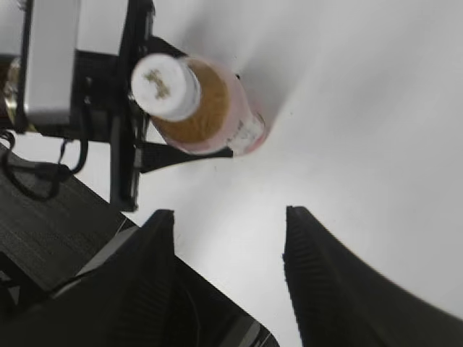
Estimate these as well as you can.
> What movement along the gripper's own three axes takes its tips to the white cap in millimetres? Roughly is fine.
Roughly 30 mm to the left, 32 mm up and 78 mm forward.
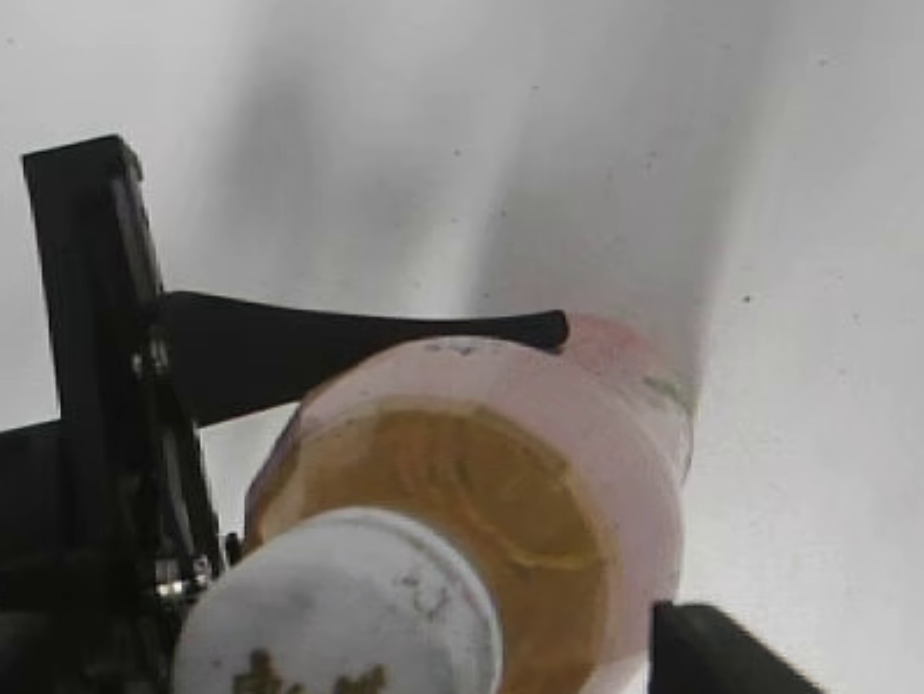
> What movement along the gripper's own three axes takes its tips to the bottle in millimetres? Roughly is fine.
Roughly 0 mm to the right, 14 mm up and 5 mm back.
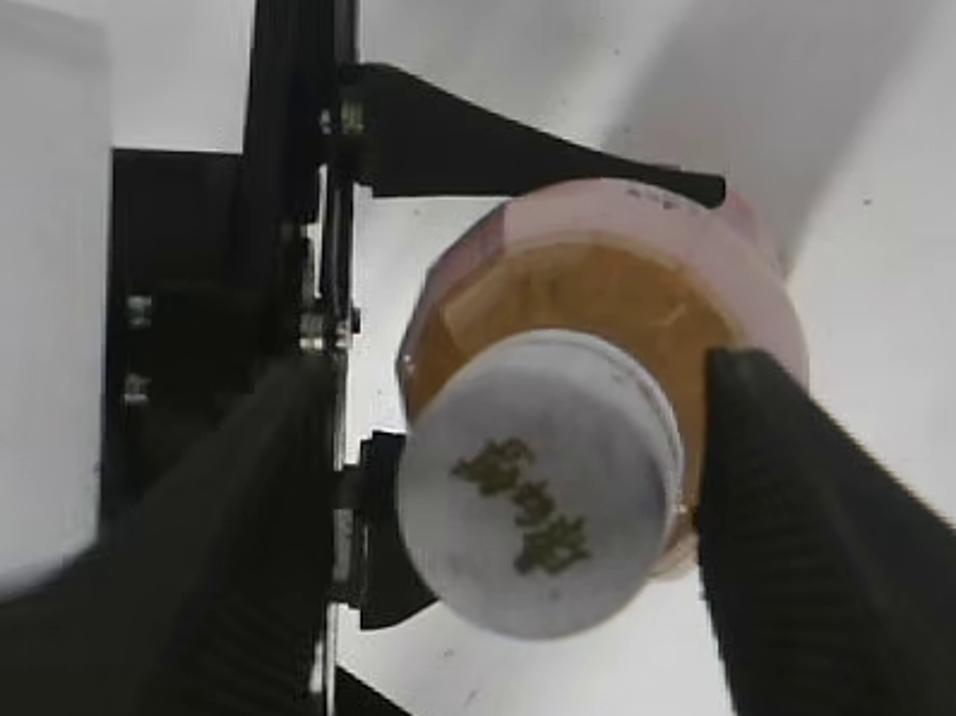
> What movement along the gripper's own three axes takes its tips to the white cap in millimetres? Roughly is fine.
Roughly 3 mm to the right, 6 mm down and 3 mm forward.
